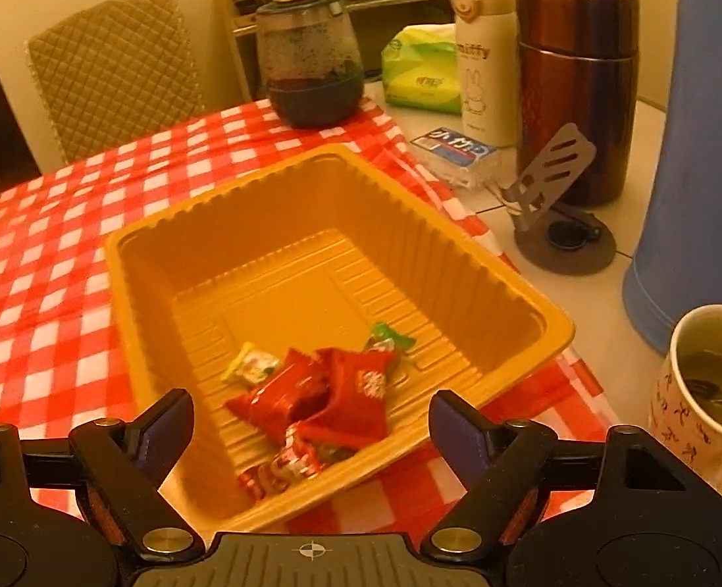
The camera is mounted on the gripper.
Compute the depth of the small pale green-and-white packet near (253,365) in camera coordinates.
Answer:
30.7 centimetres.
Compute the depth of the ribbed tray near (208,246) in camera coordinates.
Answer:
38.1 centimetres.
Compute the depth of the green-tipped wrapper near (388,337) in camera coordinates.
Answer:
30.6 centimetres.
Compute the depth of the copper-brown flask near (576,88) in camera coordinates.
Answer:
34.4 centimetres.
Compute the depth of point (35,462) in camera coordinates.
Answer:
7.4 centimetres.
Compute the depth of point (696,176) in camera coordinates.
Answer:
22.6 centimetres.
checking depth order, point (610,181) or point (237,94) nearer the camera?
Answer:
Point (610,181).
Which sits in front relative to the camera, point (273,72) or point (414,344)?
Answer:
Point (414,344).
